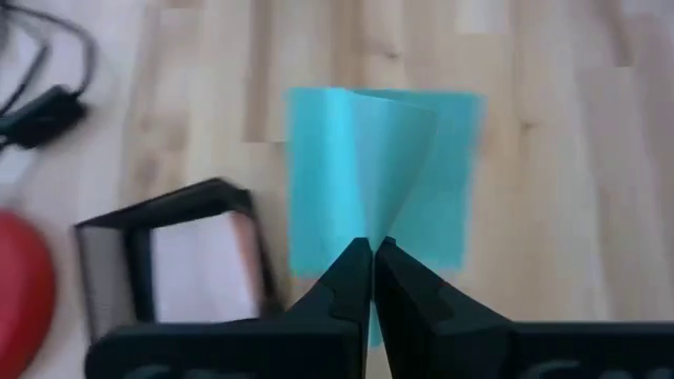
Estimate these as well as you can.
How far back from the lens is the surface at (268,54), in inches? ~11.8 in
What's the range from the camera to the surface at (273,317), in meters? ~0.242 m
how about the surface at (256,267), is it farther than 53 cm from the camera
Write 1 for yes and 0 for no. 0
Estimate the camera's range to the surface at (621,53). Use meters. ~0.277 m
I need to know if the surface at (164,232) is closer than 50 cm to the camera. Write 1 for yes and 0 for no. 1
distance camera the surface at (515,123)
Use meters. ~0.271 m
